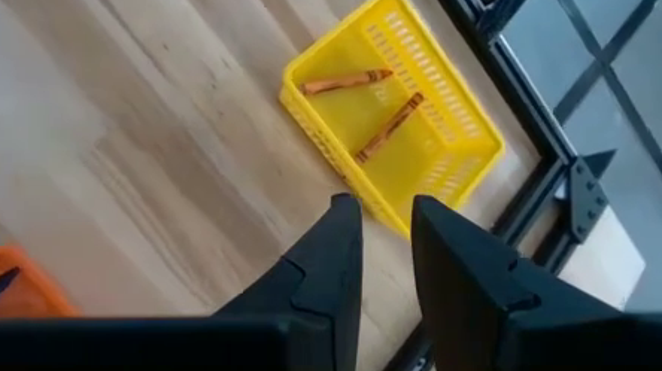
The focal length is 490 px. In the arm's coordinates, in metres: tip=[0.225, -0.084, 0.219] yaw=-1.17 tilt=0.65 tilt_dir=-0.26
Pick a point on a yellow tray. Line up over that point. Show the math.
Yellow tray: at (459, 119)
Where the gripper would land: (212, 203)
Error right in the picture ≈ 0.182 m
Error up in the picture ≈ 0.065 m
Picture right, in the arm's axes = (cos(yaw), sin(yaw)) = (cos(-1.17), sin(-1.17)) = (0.390, -0.921)
Picture up, in the arm's axes = (-sin(yaw), cos(yaw)) = (0.921, 0.390)
Move = error right · picture right + error up · picture up = 0.182 · (0.390, -0.921) + 0.065 · (0.921, 0.390) = (0.131, -0.142) m
New position = tip + move = (0.225, -0.084) + (0.131, -0.142) = (0.356, -0.226) m
Length of the move = √(0.131² + (-0.142)²) = 0.193 m
Already lined up (within 0.02 m)? 0.193 ≥ 0.02, so no
